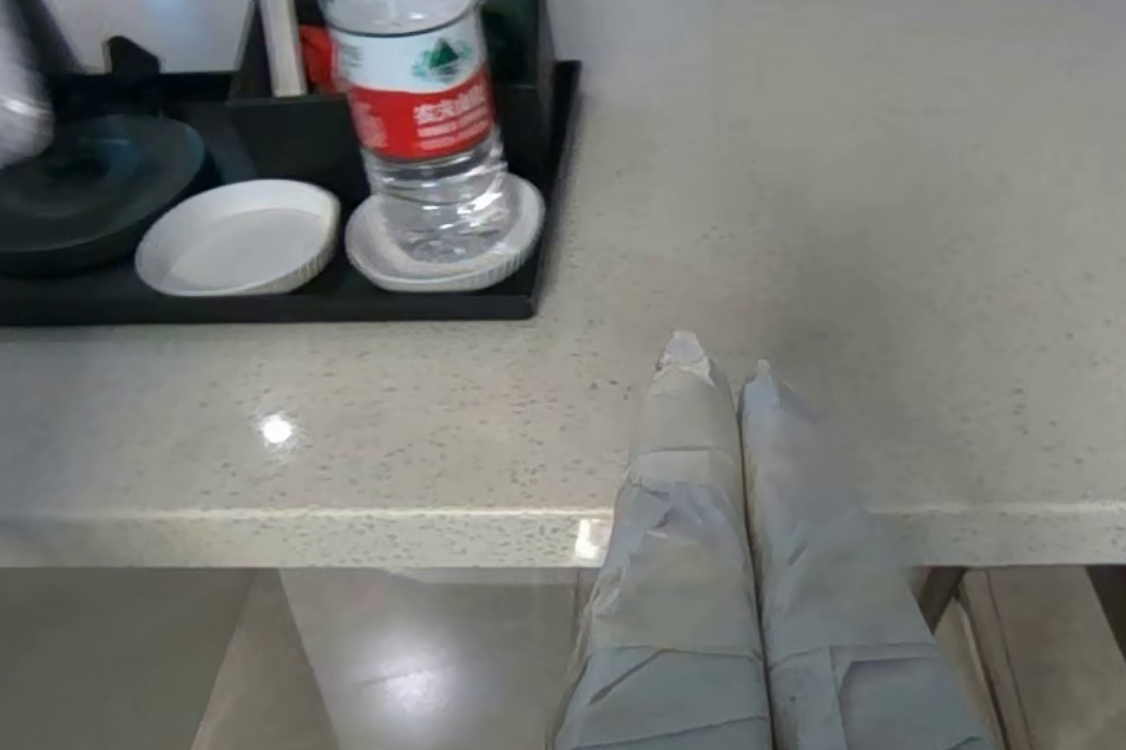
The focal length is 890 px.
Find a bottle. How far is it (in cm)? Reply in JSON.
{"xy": [397, 0], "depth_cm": 36.8}
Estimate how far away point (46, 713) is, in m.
1.013
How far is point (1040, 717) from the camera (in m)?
1.338
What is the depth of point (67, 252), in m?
0.470
